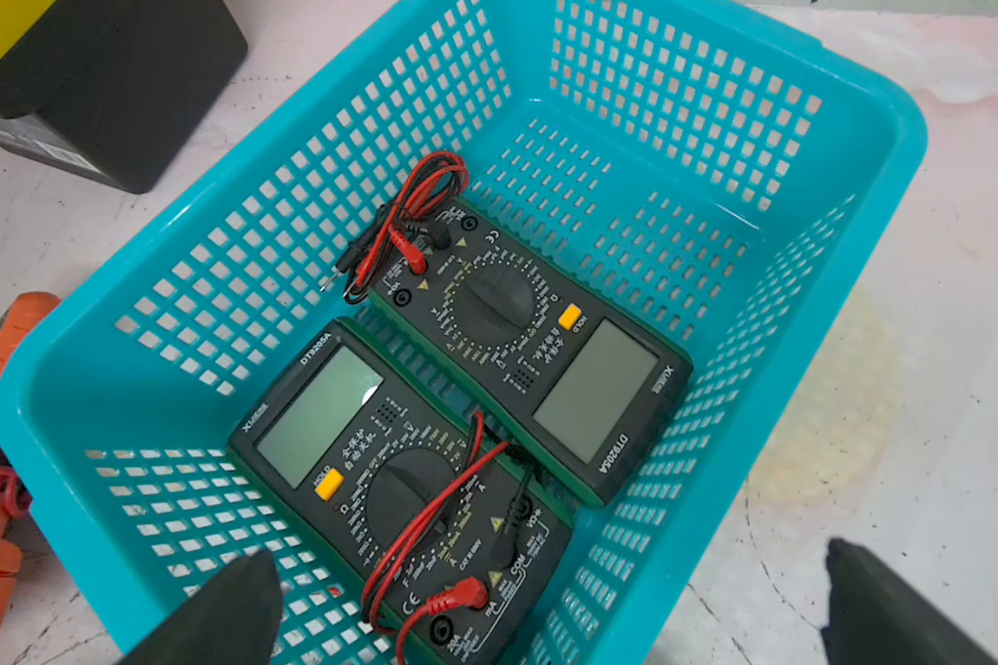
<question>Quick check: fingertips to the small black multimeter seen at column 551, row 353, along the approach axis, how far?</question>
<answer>18.6 cm more.</answer>
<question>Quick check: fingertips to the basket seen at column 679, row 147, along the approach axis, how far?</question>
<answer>29.1 cm more.</answer>
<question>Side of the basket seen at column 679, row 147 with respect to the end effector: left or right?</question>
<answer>Right for the basket seen at column 679, row 147.</answer>
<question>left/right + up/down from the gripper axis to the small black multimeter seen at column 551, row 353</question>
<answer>You'd move 0.3 cm to the right and 9.2 cm down.</answer>
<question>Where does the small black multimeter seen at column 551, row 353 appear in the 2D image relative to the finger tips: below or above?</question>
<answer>The small black multimeter seen at column 551, row 353 appears above the finger tips in the 2D image.</answer>
